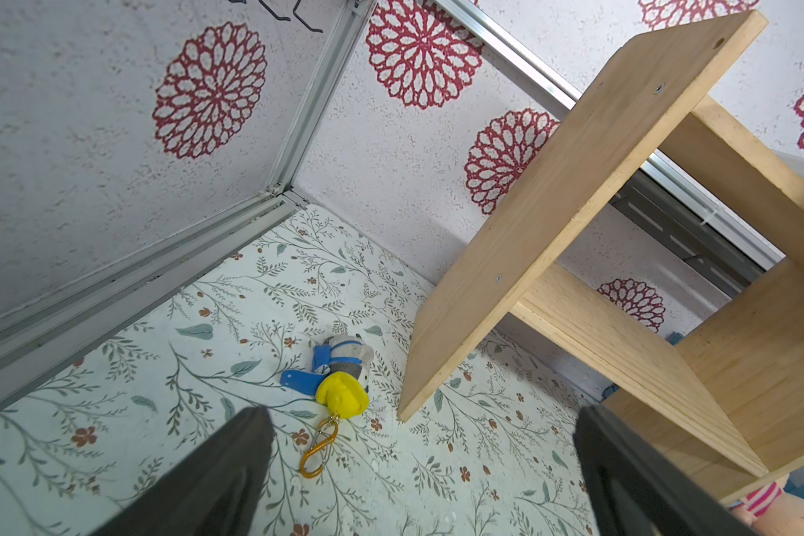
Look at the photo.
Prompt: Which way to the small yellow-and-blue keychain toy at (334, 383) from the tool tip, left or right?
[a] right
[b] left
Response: [b] left

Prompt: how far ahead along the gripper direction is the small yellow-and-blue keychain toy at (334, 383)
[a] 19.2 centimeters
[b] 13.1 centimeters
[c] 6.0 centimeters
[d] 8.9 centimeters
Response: [a] 19.2 centimeters

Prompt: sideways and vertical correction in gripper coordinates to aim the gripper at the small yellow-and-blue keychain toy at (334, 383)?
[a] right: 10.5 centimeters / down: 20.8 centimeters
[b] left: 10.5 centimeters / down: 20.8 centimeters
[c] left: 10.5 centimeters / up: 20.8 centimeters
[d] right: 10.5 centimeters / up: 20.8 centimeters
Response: [b] left: 10.5 centimeters / down: 20.8 centimeters

